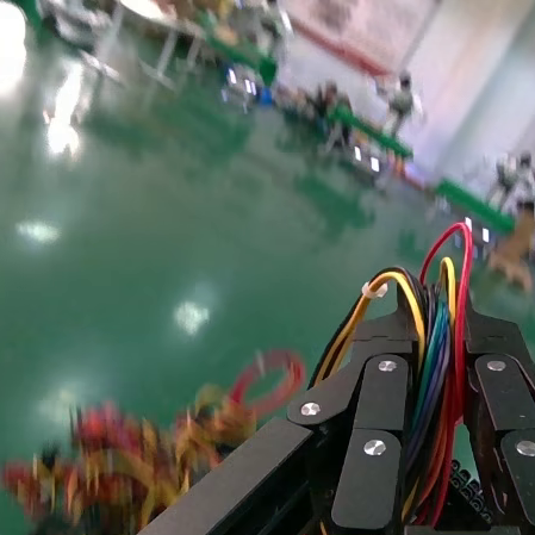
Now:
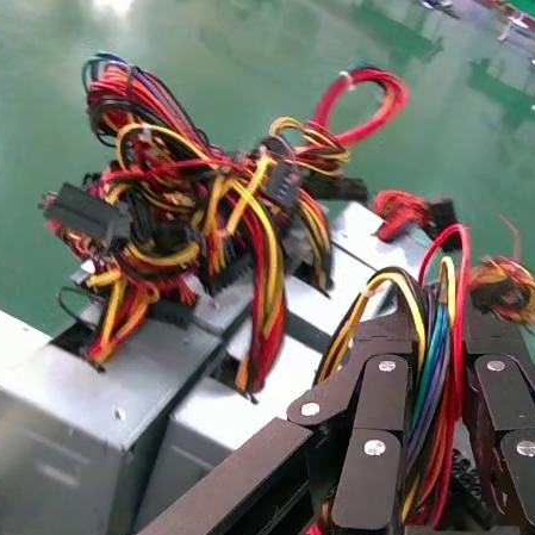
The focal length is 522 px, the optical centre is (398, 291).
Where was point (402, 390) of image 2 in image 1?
on the gripper
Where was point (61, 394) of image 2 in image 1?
out of view
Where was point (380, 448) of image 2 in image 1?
on the gripper
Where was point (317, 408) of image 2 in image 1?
on the gripper
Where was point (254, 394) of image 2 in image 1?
out of view
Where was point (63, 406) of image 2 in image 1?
out of view
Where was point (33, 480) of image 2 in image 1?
out of view
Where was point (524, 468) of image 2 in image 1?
on the gripper
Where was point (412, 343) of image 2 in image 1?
on the gripper
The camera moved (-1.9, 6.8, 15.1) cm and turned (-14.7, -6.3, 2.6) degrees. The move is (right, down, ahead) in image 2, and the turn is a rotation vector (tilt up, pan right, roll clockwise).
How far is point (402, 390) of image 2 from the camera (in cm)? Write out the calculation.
In image 1: it moves with the camera, so can't triangulate
Depth by eye ≈ 10.4 cm
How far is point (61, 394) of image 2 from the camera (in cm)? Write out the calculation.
In image 1: out of view, so can't triangulate
Depth by eye ≈ 19.1 cm
